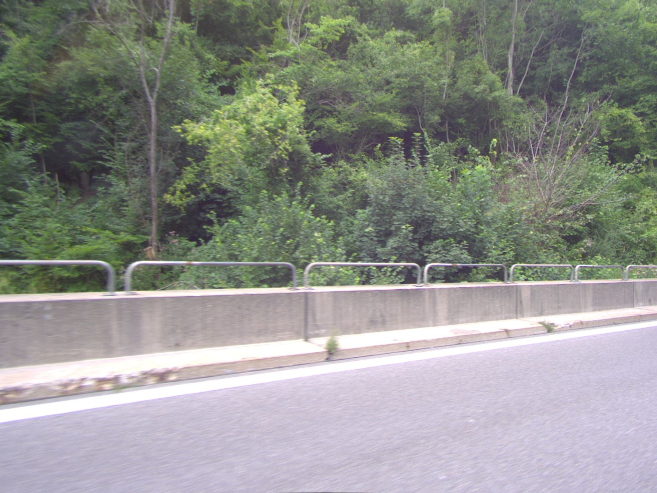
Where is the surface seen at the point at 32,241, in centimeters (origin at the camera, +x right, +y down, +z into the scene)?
(-976, -15, 1331)

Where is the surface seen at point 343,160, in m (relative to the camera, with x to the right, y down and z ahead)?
(0.74, -4.03, 19.65)

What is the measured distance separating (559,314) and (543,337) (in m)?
2.09

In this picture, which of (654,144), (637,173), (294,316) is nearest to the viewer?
(294,316)

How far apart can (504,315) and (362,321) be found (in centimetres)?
350

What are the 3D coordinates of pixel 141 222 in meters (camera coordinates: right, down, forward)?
(-7.17, -0.88, 15.46)

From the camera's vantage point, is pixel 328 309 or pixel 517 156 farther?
pixel 517 156

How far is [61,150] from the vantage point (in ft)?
74.8

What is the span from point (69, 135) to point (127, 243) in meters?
8.69

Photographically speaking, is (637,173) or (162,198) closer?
(162,198)

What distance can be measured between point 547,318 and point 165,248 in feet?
39.9

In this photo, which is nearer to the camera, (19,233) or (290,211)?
(290,211)

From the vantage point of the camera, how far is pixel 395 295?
694 centimetres

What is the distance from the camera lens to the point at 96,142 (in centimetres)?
1995

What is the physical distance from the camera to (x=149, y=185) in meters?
14.6

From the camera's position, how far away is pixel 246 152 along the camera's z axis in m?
14.4

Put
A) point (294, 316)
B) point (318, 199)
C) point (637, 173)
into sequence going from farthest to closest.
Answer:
point (637, 173) → point (318, 199) → point (294, 316)

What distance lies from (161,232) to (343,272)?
921cm

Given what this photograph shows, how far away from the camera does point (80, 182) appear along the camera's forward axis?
22.4m

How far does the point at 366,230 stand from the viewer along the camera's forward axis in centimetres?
1331

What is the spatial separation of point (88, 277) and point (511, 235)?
1463 cm

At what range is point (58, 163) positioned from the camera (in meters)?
24.2

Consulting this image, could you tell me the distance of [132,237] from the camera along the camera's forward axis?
47.6 ft
